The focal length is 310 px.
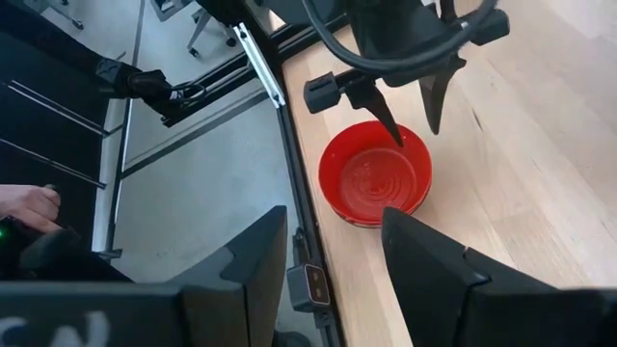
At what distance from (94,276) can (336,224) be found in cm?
41.5

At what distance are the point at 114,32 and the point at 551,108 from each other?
407.9cm

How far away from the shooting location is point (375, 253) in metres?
0.382

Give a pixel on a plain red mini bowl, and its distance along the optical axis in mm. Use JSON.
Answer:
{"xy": [375, 178], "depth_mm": 388}

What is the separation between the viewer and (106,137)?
279.4 centimetres

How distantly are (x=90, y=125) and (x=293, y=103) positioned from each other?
275.8cm

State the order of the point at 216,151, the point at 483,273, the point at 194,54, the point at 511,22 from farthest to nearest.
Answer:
1. the point at 194,54
2. the point at 216,151
3. the point at 511,22
4. the point at 483,273

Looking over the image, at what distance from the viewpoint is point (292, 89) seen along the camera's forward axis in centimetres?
57.9

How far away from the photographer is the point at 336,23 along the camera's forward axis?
0.580m

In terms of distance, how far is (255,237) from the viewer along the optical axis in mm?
79

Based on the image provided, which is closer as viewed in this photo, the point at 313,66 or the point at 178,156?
the point at 313,66

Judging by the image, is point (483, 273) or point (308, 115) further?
point (308, 115)

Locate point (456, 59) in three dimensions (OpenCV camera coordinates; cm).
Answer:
(13.4, -10.2, 27.9)

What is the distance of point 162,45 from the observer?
9.339ft

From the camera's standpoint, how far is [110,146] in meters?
2.722

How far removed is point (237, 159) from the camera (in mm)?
1899

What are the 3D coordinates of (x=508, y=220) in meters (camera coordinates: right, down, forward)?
(0.215, 0.049, 0.332)

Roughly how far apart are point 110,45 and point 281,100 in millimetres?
3557
